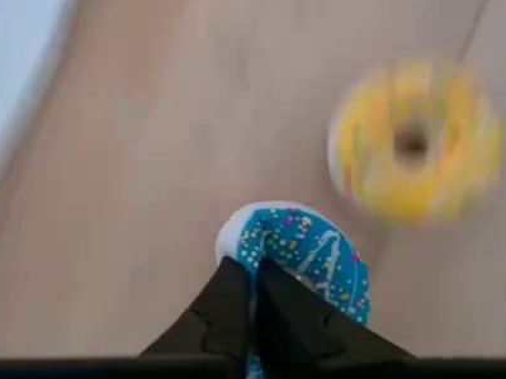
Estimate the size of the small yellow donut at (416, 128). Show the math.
Real size ≈ 4.8 cm
Edges: (329, 141), (501, 141)
Size in pixels = 501 - 329 = 172 px
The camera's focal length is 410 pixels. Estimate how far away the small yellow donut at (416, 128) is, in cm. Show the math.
Depth = focal length · real size / size in pixels = 410 · 4.8 / 172 = 11.4 cm
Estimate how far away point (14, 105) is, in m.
0.150
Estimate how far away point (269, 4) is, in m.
0.143
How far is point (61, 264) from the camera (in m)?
0.150
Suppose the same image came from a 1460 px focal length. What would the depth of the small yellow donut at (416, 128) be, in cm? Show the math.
Depth = focal length · real size / size in pixels = 1460 · 4.8 / 172 = 40.7 cm
